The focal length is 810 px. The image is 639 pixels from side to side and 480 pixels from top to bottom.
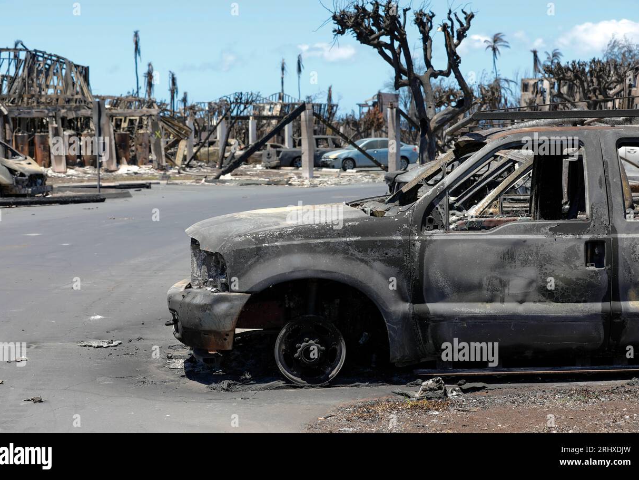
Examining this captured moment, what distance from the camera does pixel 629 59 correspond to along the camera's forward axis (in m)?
58.4

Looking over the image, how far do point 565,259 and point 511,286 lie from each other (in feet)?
1.31

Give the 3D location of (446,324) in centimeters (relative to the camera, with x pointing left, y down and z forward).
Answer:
(-85, 56, 541)

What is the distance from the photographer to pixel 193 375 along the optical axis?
20.4 feet

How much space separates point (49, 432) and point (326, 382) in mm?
1886

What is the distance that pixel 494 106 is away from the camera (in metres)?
49.2

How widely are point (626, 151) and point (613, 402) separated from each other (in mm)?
11463

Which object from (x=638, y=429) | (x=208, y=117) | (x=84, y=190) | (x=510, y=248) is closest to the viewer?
(x=638, y=429)

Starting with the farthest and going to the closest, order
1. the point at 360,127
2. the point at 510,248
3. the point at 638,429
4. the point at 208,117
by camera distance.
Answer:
the point at 360,127 > the point at 208,117 > the point at 510,248 > the point at 638,429

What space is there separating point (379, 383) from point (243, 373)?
3.45 feet

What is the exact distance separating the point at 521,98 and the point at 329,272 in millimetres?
61877

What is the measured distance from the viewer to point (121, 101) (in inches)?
1710

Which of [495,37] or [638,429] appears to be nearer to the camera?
[638,429]

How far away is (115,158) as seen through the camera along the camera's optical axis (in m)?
38.8

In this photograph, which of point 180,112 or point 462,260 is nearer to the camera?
point 462,260

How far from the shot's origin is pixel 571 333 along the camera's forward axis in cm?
542

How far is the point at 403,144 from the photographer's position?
133 ft

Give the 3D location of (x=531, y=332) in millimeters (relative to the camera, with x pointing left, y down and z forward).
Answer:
(-1417, 615, 5423)

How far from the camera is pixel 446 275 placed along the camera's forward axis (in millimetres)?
5404

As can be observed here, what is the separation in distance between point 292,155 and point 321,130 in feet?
58.7

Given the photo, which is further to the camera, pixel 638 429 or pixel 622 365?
pixel 622 365

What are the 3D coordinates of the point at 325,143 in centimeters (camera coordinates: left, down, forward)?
(-36, -594, 4969)

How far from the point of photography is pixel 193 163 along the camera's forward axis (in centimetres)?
4505
